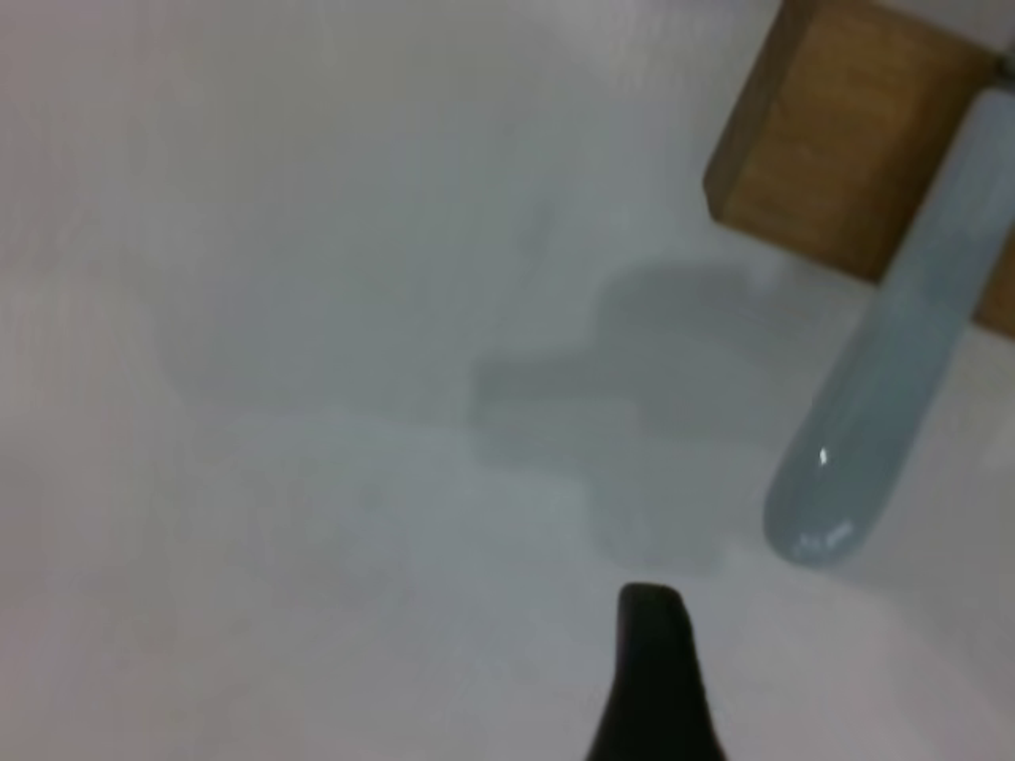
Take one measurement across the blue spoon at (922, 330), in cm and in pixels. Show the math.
Real span ≈ 1.2 cm
Edge pixels: (871, 304), (955, 348)
Apparent span = sqrt((955 - 871)^2 + (348 - 304)^2) = 95 px
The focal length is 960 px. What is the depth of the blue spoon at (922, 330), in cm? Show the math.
Distance from the camera = focal length * real span / apparent span = 960 * 1.2 / 95 = 12.1 cm
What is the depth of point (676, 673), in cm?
9.8
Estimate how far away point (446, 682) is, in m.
0.208
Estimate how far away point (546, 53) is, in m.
0.160
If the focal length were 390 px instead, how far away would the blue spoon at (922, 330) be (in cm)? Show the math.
Distance from the camera = focal length * real span / apparent span = 390 * 1.2 / 95 = 4.9 cm
